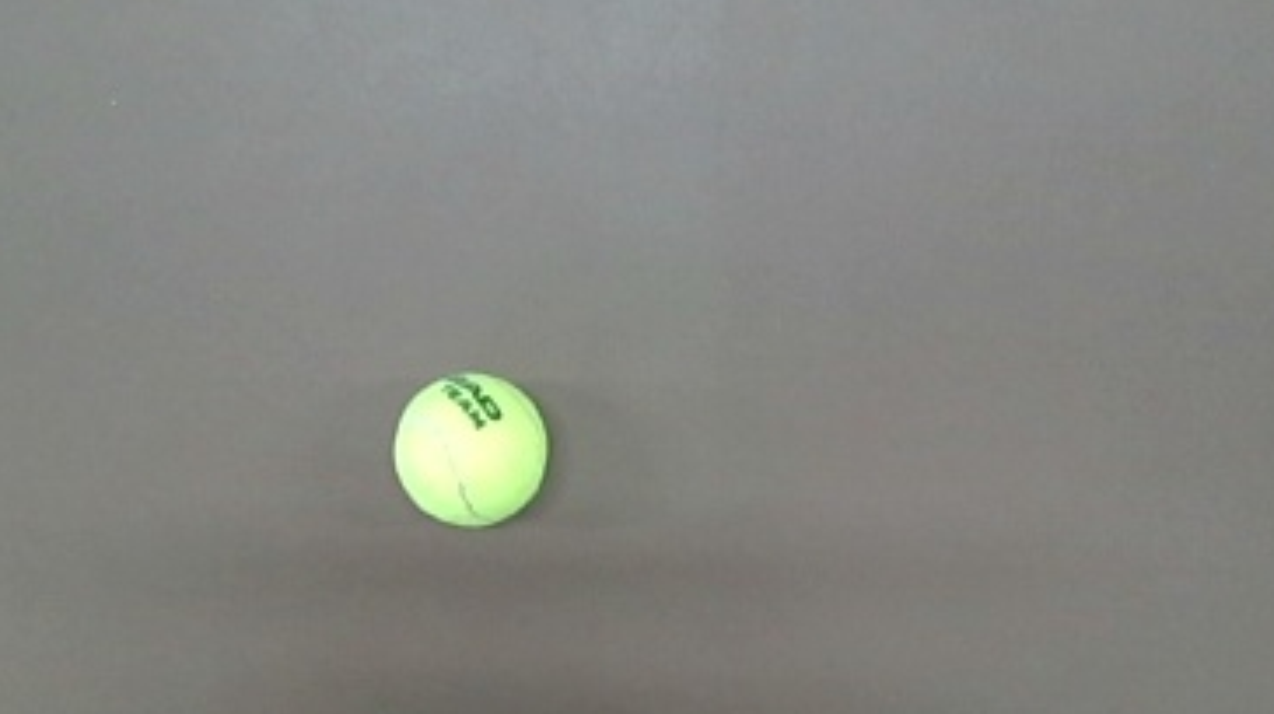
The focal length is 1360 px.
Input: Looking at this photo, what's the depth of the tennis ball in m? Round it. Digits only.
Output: 0.56
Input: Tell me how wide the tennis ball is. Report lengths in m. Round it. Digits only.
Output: 0.06
